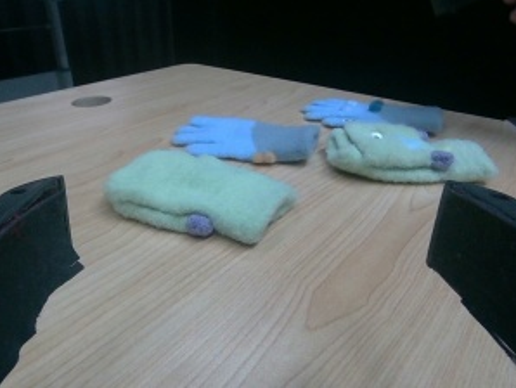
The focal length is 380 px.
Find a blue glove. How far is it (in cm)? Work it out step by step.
Location: (225, 137)
Edges: (176, 133), (314, 147)
Size in pixels = √((314 − 176)² + (147 − 133)²) = 139 px
Actual size ≈ 12.5 cm
Depth = focal length × actual size / size in pixels = 380 × 12.5 / 139 = 34.2 cm
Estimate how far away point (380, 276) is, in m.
0.188
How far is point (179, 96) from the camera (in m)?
0.487
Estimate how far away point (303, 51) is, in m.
0.787
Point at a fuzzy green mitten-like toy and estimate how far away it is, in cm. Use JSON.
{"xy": [383, 151], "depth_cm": 26.7}
